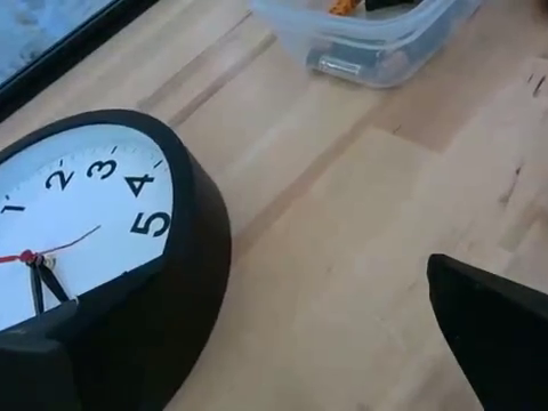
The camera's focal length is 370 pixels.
(1) What distance is there between the spot at pixel (59, 146) and the spot at pixel (388, 339)? (Unit: centimeters)
Solution: 21.9 cm
(2) The spot at pixel (265, 97) to the spot at pixel (532, 348), how far? (Unit: centimeters)
Solution: 22.1 cm
(3) Is the separation between the spot at pixel (532, 348) and the camera under 5 cm? (yes/no)
Solution: No
(4) What's the distance from my viewpoint to the spot at pixel (59, 146)? (Unit: centimeters)
Solution: 22.9 cm
(5) In terms of distance to the camera, which is greater: the spot at pixel (330, 392) or the spot at pixel (265, 97)?
Solution: The spot at pixel (265, 97)
(6) From this vantage point, how far off is the spot at pixel (388, 339)? (Unit: centimeters)
Solution: 15.2 cm
(7) Which one is less deep in the scene, the spot at pixel (396, 325) or the spot at pixel (437, 191)?
Solution: The spot at pixel (396, 325)
